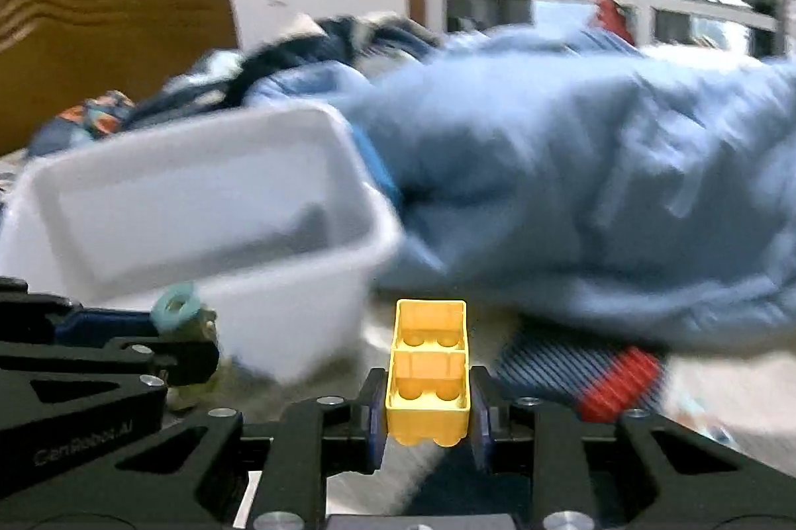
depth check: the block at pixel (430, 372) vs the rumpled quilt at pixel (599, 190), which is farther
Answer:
rumpled quilt
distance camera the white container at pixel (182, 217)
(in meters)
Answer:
0.394
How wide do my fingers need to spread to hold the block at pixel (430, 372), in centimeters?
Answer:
2.2
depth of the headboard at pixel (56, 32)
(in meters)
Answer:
0.994
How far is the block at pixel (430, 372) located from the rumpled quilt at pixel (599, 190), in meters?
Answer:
0.272
